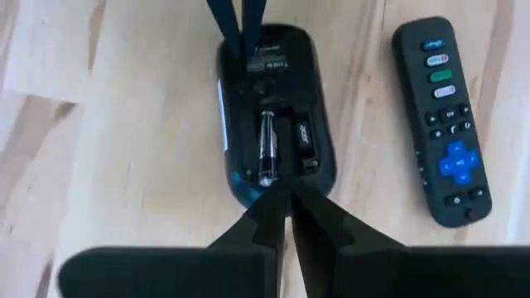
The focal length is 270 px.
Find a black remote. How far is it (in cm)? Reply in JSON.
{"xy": [424, 41], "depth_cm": 17.2}
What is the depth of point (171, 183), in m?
0.168
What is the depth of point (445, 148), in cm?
17.7
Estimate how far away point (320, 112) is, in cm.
15.3
